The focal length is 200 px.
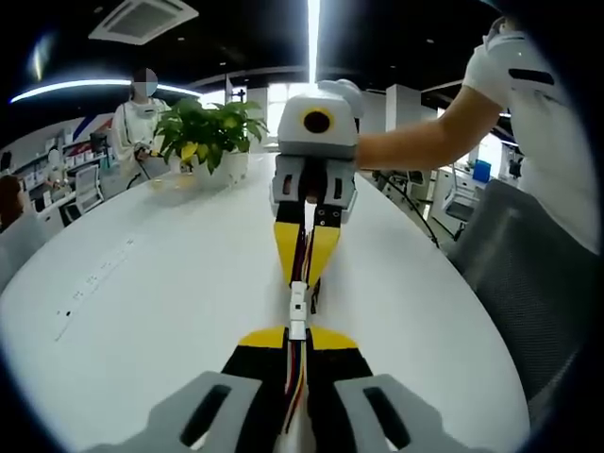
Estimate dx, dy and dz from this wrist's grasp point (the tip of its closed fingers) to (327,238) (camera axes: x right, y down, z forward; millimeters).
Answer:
(24, -47, 28)

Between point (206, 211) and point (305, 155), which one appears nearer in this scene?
point (305, 155)

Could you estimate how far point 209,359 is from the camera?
0.448 ft

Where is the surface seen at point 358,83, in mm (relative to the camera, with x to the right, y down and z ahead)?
(1531, -3996, 4037)

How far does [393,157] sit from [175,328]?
37.3cm

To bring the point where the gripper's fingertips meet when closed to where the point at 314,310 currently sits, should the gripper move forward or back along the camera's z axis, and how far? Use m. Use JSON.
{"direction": "forward", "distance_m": 0.069}

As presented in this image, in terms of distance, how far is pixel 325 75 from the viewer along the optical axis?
3905 millimetres

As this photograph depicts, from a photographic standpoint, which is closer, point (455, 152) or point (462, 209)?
point (455, 152)

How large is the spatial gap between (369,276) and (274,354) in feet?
0.644

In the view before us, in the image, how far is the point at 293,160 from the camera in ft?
0.629

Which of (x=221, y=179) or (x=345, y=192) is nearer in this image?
(x=345, y=192)

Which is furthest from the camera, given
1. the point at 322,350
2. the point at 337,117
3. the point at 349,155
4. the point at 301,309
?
the point at 349,155

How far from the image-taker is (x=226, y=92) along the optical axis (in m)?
1.438

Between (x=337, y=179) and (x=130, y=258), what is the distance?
35.4 cm

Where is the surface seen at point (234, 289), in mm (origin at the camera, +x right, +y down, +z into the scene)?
(-78, 66, 221)

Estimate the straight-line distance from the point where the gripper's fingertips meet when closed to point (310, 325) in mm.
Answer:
69

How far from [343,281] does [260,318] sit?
111mm

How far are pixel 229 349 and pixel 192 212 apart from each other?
375 mm

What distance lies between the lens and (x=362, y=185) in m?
0.676

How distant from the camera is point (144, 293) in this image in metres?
0.193

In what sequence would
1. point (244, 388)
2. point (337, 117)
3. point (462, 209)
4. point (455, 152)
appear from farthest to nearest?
point (462, 209)
point (455, 152)
point (337, 117)
point (244, 388)

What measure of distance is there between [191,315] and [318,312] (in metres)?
0.137

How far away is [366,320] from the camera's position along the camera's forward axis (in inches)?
7.20

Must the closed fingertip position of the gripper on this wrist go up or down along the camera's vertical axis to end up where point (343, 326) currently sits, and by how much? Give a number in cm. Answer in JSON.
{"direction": "down", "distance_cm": 4.1}

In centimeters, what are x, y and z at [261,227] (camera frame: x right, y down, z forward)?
(-7.1, -1.0, 36.2)

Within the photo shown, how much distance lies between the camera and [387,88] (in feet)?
12.825

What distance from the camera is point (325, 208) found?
0.167 m
